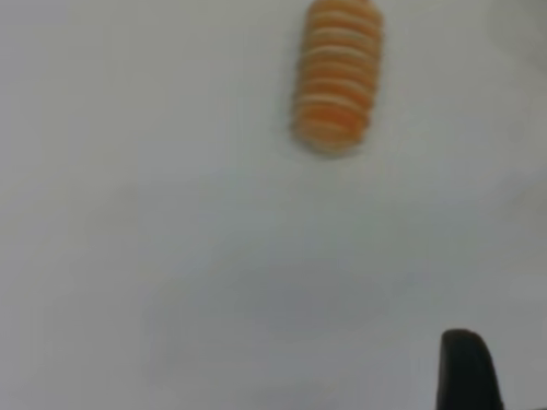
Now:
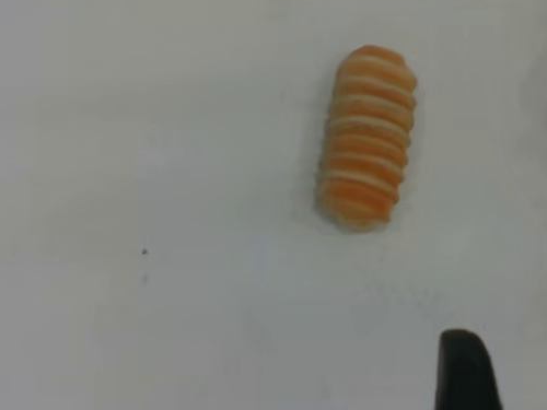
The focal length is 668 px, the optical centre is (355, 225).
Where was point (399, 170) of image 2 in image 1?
[370, 94]
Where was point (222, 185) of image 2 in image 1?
[202, 123]
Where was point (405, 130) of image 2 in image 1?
[373, 58]
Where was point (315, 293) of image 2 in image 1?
[297, 213]
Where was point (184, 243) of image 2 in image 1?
[168, 176]
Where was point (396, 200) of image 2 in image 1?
[368, 123]
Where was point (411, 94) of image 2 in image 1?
[379, 28]
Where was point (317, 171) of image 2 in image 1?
[293, 105]
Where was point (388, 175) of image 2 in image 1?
[359, 97]
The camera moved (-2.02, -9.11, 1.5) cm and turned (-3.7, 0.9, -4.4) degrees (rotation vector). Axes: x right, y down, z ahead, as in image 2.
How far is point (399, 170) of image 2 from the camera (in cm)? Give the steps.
Same point in image 1: (370, 94)
Lens distortion: small
With the camera's turn undone = (370, 94) rotated by (3.7, -0.9, 4.4) degrees = (371, 50)
Shift in y = 50 - 170 = -120 px
Pixels from centre = 50 - 225 = -175 px
Depth = (focal length · move down - pixels from centre · move ahead) / shift = (668 · (-9.11) - (-175) · 1.5) / (-120) = (-6085.48 - (-262.5)) / (-120) = -5822.98 / (-120) = 48.5 cm
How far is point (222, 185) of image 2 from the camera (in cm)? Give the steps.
Same point in image 1: (202, 123)
Lens distortion: small
With the camera's turn undone = (202, 123) rotated by (3.7, -0.9, 4.4) degrees = (199, 66)
Shift in y = 66 - 185 = -119 px
Pixels from centre = 66 - 225 = -159 px
Depth = (focal length · move down - pixels from centre · move ahead) / shift = (668 · (-9.11) - (-159) · 1.5) / (-119) = (-6085.48 - (-238.5)) / (-119) = -5846.98 / (-119) = 49.1 cm
